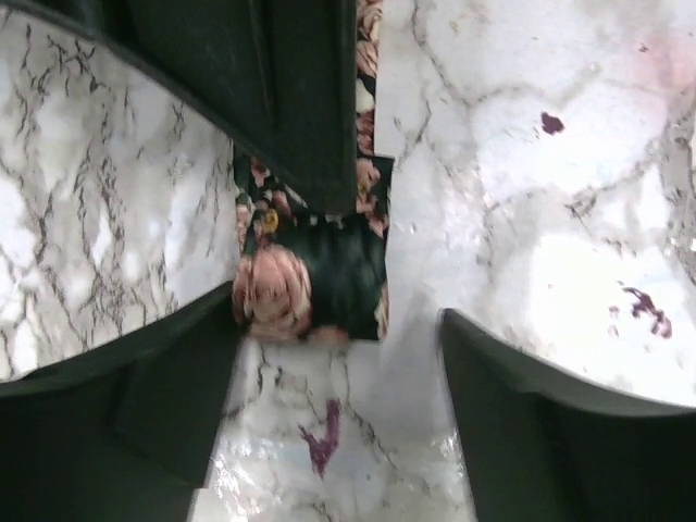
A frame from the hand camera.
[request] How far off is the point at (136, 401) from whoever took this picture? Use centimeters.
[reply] It's 8.3 cm away.
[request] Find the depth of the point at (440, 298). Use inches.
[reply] Depth: 6.3 in.
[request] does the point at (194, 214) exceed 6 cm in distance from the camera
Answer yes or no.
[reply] yes
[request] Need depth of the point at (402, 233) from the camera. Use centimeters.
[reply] Close to 15.9 cm.
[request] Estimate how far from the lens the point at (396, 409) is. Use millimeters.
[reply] Its depth is about 157 mm.
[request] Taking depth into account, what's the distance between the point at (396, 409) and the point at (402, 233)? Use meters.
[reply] My estimate is 0.065 m.
